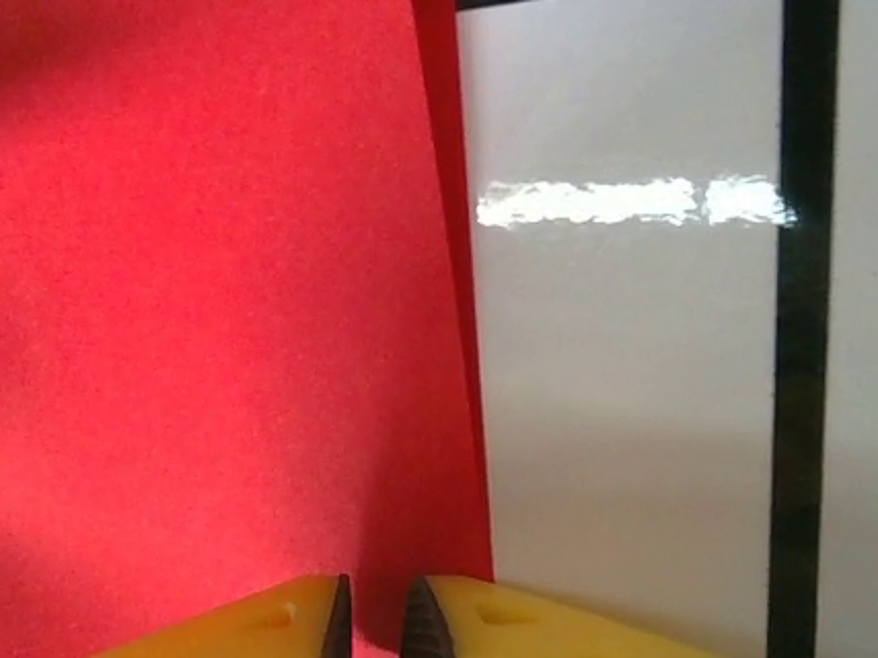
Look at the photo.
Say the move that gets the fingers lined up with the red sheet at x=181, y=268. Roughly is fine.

Left by 2 centimetres and up by 3 centimetres.

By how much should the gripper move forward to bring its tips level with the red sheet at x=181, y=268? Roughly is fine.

2 centimetres.

